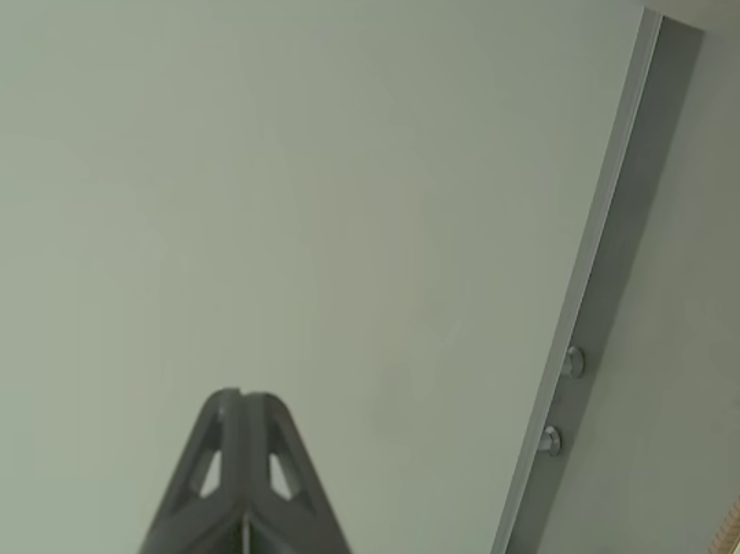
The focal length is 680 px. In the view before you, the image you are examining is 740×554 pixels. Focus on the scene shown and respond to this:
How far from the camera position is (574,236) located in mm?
735

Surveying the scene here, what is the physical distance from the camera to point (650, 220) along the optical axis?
2.515 ft

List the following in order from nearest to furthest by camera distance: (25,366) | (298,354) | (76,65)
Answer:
1. (76,65)
2. (25,366)
3. (298,354)

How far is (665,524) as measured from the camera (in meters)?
0.712

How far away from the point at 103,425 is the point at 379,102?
42.3cm

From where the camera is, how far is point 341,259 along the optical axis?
677mm

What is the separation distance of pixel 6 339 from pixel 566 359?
24.62 inches

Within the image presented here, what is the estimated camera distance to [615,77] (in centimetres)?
68.2

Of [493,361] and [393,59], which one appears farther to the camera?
[493,361]

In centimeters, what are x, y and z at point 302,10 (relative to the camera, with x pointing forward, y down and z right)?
(58.6, -22.1, -5.8)

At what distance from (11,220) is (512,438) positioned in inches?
23.56

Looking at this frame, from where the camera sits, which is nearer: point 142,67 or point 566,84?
point 142,67

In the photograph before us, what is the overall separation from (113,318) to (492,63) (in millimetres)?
418

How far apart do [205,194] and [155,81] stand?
0.106 meters

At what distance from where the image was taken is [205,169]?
0.609 m

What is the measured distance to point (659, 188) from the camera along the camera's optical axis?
2.475 feet

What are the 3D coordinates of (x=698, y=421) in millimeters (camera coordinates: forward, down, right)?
(687, 138, 300)

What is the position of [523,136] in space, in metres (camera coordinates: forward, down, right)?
(0.679, -0.127, 0.136)

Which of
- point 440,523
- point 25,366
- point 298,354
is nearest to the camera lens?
point 25,366

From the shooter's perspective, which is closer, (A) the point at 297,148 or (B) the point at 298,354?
(A) the point at 297,148

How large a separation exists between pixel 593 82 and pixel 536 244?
0.505 ft

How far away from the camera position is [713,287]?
2.235ft

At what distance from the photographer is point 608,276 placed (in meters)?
0.820
